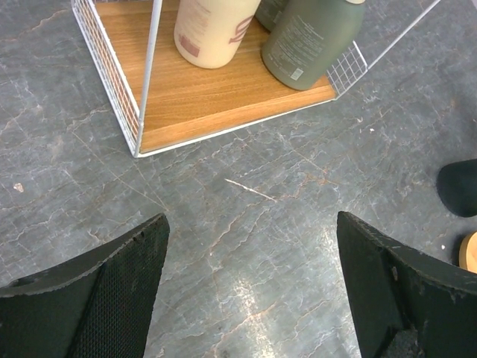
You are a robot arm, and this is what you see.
> Are the gripper and the cream bottle seen at (213, 22) aligned to within 20 mm?
no
> Is the green bottle seen at (316, 29) less than 660 mm from the gripper's fingertips?
yes
> how far till the fingertips are even with the cream bottle seen at (213, 22)
No need to be exact.
Something like 251 mm.
